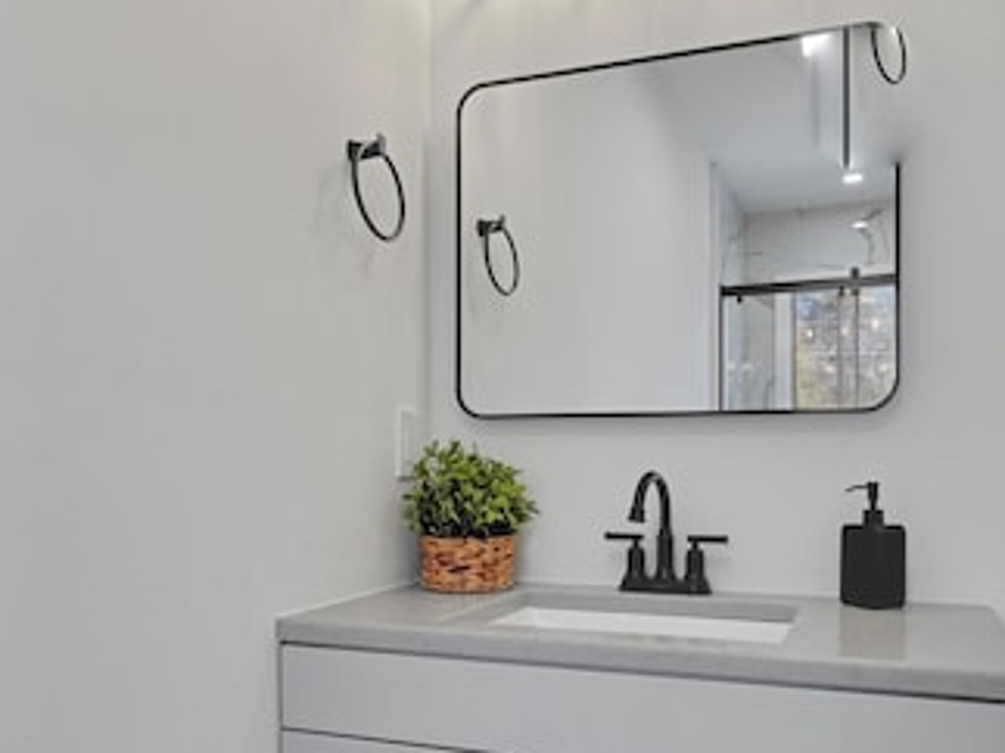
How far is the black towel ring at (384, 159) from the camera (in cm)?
163.7
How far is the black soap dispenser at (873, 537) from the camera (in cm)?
153.4
